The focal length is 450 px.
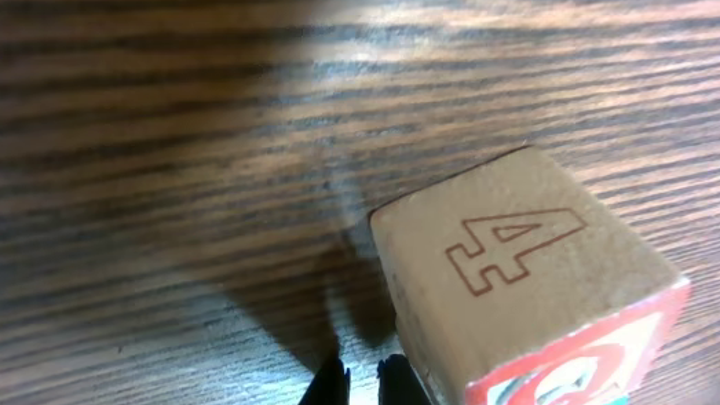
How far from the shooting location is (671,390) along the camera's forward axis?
19.5 centimetres

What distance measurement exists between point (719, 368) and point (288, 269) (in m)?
0.223

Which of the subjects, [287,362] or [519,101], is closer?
[519,101]

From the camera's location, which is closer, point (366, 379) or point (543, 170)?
point (543, 170)

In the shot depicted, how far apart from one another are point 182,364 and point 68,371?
0.056 ft

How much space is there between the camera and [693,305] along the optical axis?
0.137 m

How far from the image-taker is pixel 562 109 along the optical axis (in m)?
0.068

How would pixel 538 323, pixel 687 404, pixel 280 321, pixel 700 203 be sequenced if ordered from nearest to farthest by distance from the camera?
1. pixel 538 323
2. pixel 280 321
3. pixel 700 203
4. pixel 687 404

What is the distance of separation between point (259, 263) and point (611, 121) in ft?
0.200

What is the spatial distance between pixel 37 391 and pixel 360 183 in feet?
0.202

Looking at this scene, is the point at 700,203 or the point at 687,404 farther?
the point at 687,404

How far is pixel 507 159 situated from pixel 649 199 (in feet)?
0.140

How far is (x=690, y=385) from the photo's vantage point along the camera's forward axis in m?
0.201

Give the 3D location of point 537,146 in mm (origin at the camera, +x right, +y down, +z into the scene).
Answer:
(28, -9, 71)

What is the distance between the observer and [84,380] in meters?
0.072

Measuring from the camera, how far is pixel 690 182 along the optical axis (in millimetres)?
92

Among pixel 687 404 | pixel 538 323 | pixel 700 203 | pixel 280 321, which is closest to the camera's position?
pixel 538 323

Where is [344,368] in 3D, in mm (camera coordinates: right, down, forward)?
(-3, 35, 94)

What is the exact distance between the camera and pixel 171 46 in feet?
0.149

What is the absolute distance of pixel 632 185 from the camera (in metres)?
0.086

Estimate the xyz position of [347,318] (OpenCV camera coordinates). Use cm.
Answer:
(-0.2, 2.2, 8.4)

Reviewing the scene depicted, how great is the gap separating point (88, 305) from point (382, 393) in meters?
0.049

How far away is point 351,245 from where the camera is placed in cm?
7.2
